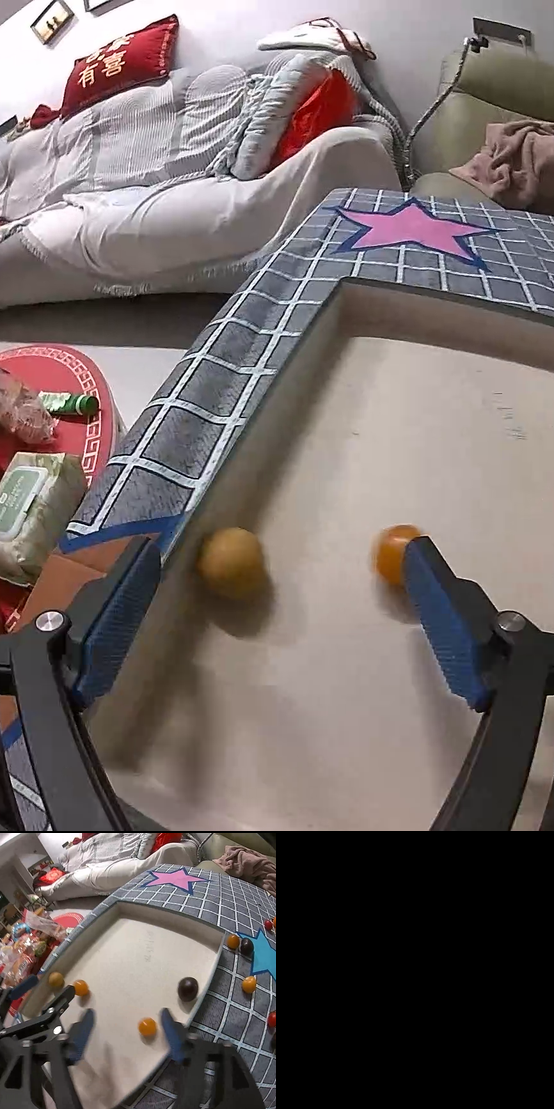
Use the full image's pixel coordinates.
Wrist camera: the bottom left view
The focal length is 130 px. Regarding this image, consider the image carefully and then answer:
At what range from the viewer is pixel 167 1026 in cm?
9.6

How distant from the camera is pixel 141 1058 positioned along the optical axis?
0.120m

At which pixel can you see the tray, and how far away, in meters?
[164,983], 0.160 meters

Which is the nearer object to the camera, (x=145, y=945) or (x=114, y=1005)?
(x=114, y=1005)

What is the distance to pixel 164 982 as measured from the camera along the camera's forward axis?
0.527 ft

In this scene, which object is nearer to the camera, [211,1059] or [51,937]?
[211,1059]

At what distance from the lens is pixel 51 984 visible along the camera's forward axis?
0.177 metres

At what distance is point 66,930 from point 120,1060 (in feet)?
2.288

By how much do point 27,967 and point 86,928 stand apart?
1.428ft

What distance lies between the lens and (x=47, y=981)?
183 mm

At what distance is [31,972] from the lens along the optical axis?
436mm

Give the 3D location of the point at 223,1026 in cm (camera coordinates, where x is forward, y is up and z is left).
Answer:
(11.8, -6.2, -10.2)

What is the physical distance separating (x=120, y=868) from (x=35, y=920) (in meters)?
0.816

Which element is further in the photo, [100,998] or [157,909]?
[157,909]

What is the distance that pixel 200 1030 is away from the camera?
12.3 cm

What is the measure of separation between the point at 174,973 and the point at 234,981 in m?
0.087

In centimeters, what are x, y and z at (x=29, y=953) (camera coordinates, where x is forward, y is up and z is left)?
(44.4, 9.0, 49.4)

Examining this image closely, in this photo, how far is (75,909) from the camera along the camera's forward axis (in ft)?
5.126
